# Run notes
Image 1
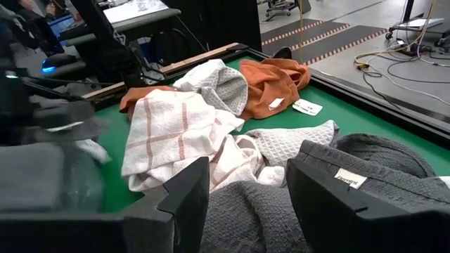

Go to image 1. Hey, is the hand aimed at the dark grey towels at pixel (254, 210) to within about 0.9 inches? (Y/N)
N
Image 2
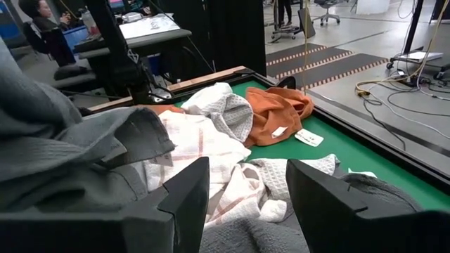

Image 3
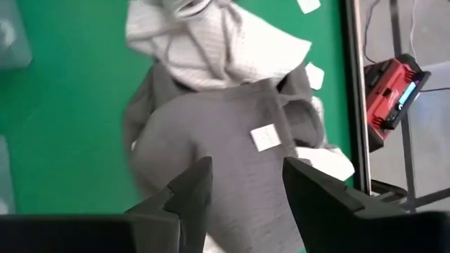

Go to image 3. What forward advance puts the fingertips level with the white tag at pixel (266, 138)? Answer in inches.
Along where the gripper points, the separation between its tips and the white tag at pixel (266, 138) is 5.7 inches.
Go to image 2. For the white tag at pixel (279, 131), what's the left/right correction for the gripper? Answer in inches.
The side-to-side move that centers the gripper on the white tag at pixel (279, 131) is 3.7 inches right.
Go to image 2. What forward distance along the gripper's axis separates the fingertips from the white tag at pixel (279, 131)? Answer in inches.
The forward offset of the white tag at pixel (279, 131) from the gripper's fingertips along the gripper's pointing direction is 13.5 inches.
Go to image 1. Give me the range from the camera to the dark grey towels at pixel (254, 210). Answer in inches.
The dark grey towels at pixel (254, 210) sit 5.7 inches from the camera.
